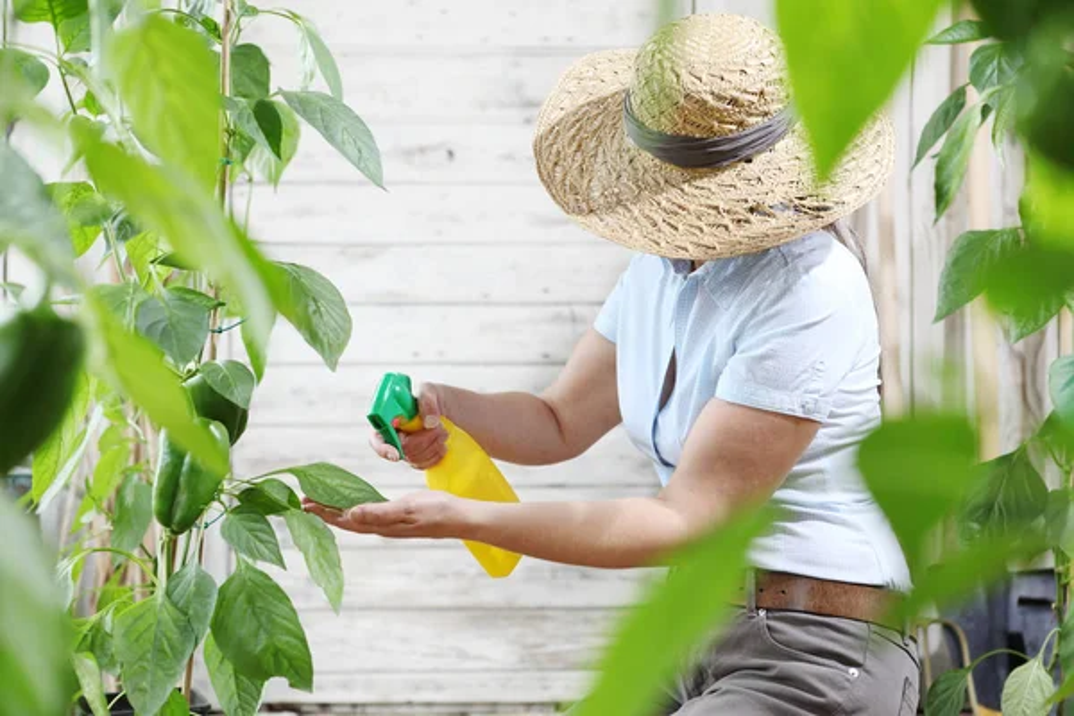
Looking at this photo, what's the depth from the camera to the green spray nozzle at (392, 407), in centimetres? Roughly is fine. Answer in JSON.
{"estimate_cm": 210}

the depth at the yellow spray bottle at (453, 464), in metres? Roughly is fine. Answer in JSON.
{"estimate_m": 2.19}

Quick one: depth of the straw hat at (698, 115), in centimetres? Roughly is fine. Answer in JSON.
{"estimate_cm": 191}

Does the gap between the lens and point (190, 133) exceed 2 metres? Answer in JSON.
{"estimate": false}

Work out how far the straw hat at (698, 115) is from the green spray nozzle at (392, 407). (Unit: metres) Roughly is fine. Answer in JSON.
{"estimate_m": 0.45}

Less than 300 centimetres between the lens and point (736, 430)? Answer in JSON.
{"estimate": true}

